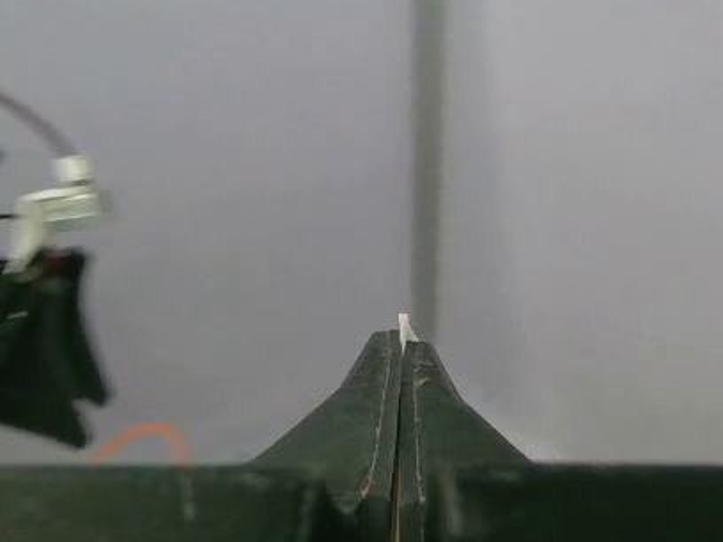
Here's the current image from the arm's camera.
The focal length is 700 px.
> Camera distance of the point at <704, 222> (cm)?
62cm
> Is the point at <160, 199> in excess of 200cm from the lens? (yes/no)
no
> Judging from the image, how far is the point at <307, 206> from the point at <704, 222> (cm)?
49cm
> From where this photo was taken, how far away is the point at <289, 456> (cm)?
8cm
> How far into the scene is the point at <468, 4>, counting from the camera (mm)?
836mm
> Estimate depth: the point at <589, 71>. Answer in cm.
69cm
